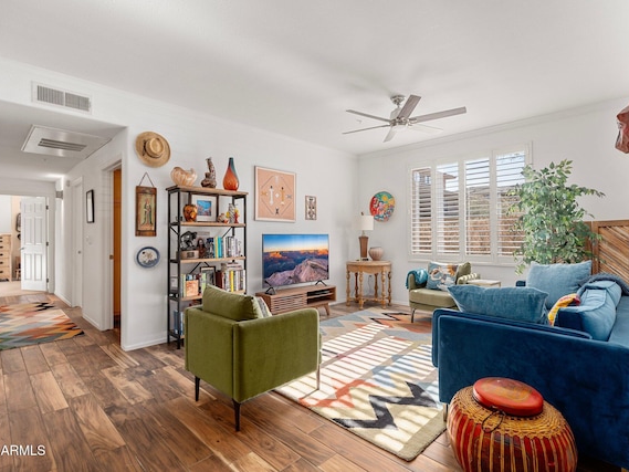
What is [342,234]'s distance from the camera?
20.2 feet

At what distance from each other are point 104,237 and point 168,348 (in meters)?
1.81

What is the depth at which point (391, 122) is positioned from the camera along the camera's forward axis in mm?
3588

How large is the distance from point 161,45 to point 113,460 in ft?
9.13

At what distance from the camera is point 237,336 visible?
208 centimetres

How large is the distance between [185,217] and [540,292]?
3.33 m

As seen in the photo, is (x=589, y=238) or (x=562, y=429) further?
(x=589, y=238)

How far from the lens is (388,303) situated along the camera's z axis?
573 cm

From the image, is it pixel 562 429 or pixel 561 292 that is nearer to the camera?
pixel 562 429

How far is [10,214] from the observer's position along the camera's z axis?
9346 mm

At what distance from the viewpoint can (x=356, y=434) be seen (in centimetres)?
207

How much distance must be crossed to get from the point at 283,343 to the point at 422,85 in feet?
9.00

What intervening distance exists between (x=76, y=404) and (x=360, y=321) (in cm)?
322

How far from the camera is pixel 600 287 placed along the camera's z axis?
2.58m

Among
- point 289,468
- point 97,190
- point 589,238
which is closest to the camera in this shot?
point 289,468

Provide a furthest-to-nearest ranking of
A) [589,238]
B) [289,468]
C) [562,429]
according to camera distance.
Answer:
[589,238]
[289,468]
[562,429]

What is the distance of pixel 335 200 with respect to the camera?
6.03m

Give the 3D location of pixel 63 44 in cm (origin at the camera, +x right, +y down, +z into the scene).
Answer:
(-191, -146, 271)

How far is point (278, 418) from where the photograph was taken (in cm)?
227

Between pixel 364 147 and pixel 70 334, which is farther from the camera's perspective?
pixel 364 147

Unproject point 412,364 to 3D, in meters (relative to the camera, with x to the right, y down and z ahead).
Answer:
(0.89, 1.16, 3.16)

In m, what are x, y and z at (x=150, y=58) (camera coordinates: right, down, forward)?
(-1.35, -1.47, 2.92)

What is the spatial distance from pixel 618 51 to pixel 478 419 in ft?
10.4
